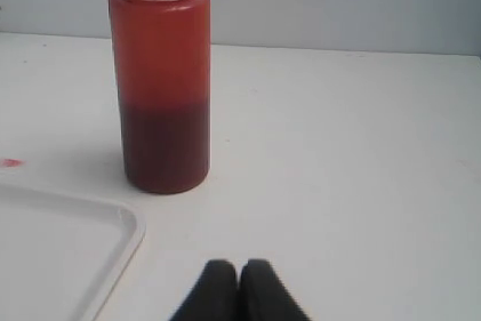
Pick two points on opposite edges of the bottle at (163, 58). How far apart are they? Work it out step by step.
Real span ≈ 6.8 cm
Opposite edges: (114, 58), (209, 58)
Span in the image = 209 − 114 = 95 px
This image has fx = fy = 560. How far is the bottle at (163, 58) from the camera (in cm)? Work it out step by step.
Depth = focal length × real span ÷ span in the image = 560 × 6.8 ÷ 95 = 40.1 cm
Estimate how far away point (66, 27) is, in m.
0.728
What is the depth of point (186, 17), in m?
0.378
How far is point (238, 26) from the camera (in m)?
0.707
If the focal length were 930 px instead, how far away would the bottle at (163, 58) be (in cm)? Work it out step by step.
Depth = focal length × real span ÷ span in the image = 930 × 6.8 ÷ 95 = 66.6 cm
